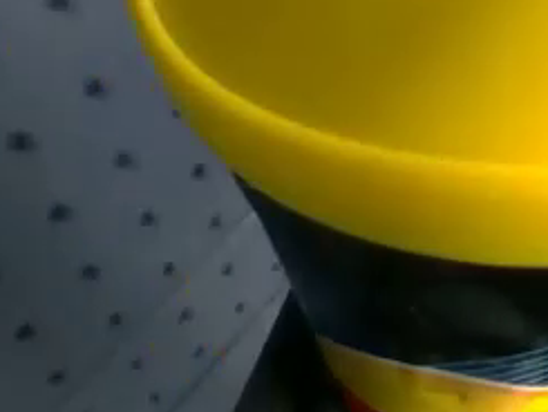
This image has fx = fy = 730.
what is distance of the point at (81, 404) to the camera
About 25.4 centimetres.

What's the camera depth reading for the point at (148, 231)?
Roughly 26.0 centimetres.

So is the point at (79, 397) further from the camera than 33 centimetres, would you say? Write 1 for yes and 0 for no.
0

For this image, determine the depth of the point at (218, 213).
It's 28.2 centimetres away.

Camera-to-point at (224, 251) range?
Roughly 29.0 centimetres.

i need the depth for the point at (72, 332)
It's about 24.5 centimetres away.

